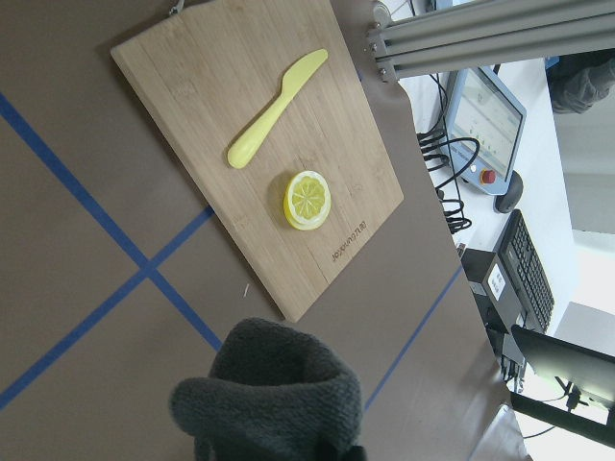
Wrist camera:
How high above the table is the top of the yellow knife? It reaches 0.024 m.
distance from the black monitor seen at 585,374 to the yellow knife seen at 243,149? It comes to 0.822 m.
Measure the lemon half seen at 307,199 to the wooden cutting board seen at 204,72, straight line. My estimate is 0.160 m.
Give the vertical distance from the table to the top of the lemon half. Its top is 0.035 m up.
